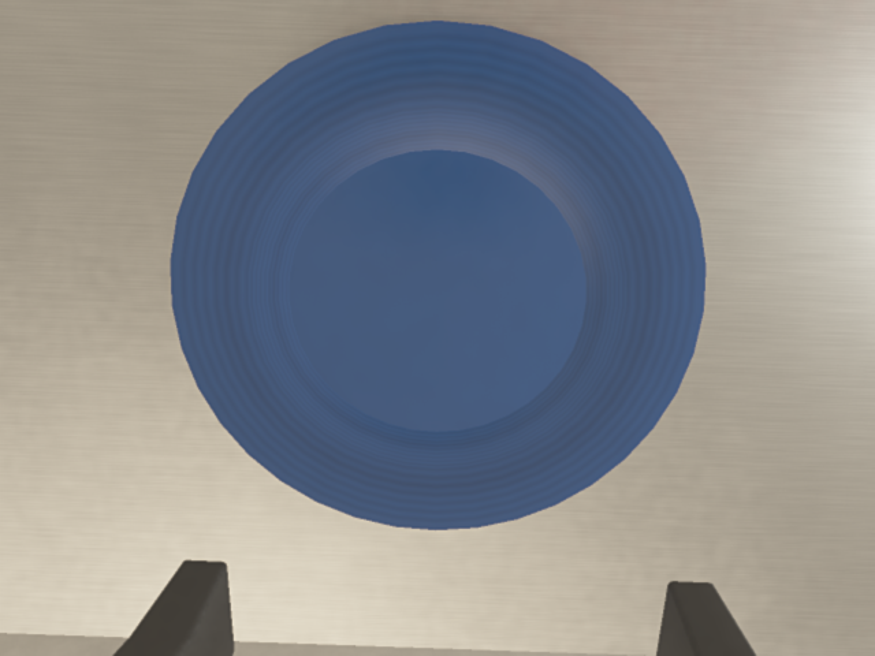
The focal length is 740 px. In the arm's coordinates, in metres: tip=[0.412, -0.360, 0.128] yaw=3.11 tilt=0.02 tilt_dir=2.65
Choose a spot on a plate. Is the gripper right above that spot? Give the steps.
Plate: at (438, 275)
Going straight down, the gripper lands at: (447, 285)
Gap right in the picture ≈ -0.004 m
Gap up in the picture ≈ 0.005 m
Picture right, in the arm's axes = (cos(yaw), sin(yaw)) = (cos(3.11), sin(3.11)) = (-1.000, 0.032)
Picture up, in the arm's axes = (-sin(yaw), cos(yaw)) = (-0.032, -1.000)
Move = gap right × picture right + gap up × picture up = -0.004 × (-1.000, 0.032) + 0.005 × (-0.032, -1.000) = (0.004, -0.005) m
Target = tip + move = (0.412, -0.360) + (0.004, -0.005) = (0.416, -0.365) m
Length of the move = √(0.004² + (-0.005)²) = 0.006 m
Lined up (within 0.02 m)? 0.006 < 0.02, so yes
